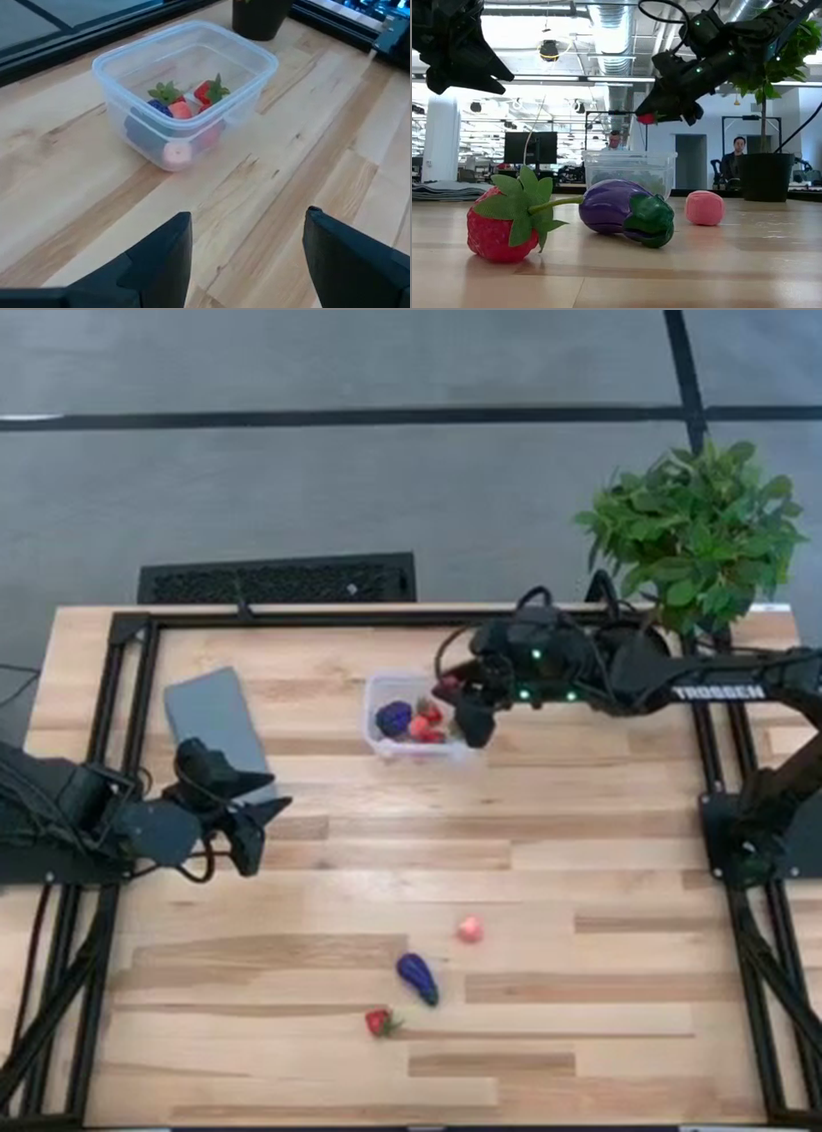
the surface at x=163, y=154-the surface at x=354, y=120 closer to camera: the surface at x=163, y=154
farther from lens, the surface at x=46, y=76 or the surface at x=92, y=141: the surface at x=46, y=76
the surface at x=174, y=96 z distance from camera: 37cm
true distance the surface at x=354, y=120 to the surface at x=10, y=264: 43cm
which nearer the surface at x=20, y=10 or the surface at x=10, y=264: the surface at x=10, y=264
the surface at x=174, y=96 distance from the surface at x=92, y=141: 10cm
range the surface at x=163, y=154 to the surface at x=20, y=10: 248cm
